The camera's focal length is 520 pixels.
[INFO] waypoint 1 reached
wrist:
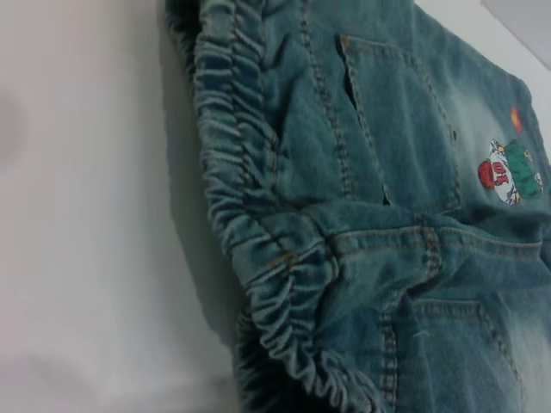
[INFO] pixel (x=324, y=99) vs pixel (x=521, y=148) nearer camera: pixel (x=324, y=99)
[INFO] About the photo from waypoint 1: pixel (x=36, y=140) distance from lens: 193 mm
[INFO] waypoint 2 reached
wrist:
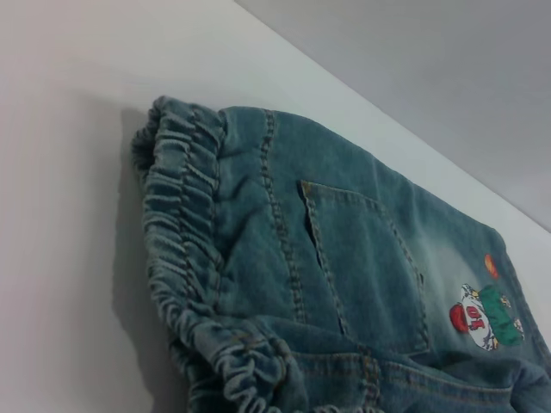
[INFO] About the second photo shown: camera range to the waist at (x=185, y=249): 255 mm
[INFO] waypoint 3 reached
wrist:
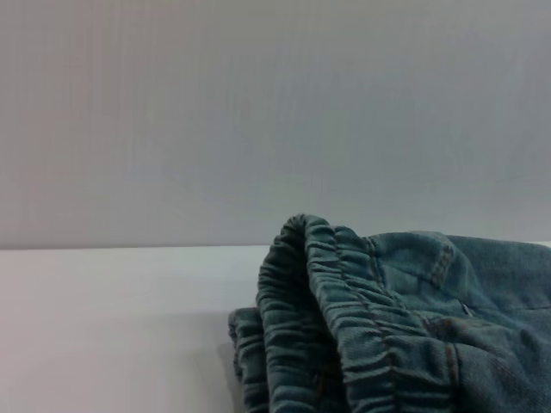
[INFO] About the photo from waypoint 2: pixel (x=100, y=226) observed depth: 243 mm
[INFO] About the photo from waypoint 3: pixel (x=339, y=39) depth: 348 mm
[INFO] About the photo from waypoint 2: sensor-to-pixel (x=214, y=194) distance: 287 mm
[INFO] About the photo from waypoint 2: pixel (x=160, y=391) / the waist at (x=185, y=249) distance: 65 mm
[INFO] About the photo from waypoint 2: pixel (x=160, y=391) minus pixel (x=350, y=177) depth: -182 mm
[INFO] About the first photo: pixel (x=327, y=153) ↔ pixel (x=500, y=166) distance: 270 mm
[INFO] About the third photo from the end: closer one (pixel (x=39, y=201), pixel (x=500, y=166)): pixel (x=39, y=201)
